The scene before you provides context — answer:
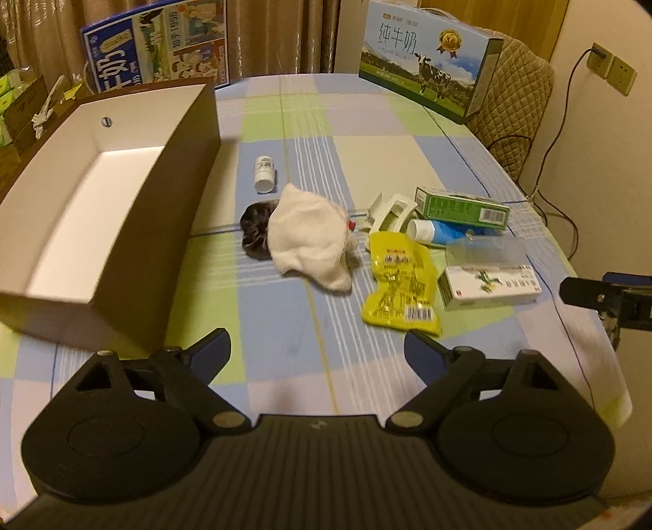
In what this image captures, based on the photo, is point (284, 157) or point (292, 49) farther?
point (292, 49)

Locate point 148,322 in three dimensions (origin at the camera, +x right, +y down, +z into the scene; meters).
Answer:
(-0.141, 0.053, 0.218)

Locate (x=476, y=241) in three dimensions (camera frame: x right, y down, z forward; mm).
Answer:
(159, -17, 278)

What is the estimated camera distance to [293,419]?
0.197ft

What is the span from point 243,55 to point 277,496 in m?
1.598

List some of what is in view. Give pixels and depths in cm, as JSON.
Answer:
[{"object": "brown box", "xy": [102, 212], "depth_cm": 33.2}]

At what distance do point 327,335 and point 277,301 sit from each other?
5.8cm

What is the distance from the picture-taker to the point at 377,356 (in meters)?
0.257

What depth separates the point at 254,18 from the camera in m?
1.079

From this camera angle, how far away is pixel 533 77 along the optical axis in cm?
59.0

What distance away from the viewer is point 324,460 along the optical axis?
0.048m

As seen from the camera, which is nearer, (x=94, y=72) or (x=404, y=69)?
(x=94, y=72)

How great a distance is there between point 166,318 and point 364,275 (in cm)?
20.1

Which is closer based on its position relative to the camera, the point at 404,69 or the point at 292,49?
the point at 404,69

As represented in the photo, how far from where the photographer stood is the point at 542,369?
7.1 cm

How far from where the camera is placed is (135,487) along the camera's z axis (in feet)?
0.112

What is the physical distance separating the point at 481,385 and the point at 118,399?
0.339ft

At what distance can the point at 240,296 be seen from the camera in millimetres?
285
